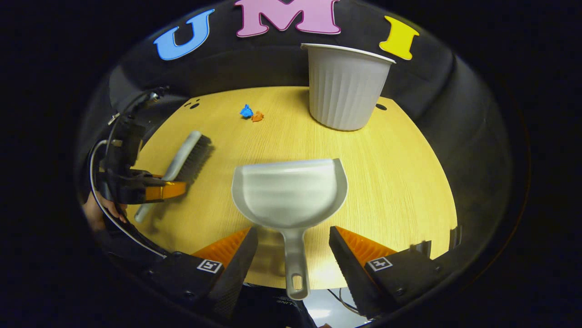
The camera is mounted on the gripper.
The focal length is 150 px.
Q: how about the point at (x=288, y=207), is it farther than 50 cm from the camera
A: No.
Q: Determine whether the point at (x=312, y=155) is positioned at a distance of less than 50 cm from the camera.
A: Yes.
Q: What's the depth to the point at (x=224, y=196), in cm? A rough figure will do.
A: 25 cm.
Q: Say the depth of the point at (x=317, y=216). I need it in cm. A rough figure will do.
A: 22 cm.
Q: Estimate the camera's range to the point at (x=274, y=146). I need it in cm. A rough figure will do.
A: 33 cm.
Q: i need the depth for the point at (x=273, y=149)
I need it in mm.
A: 321 mm.
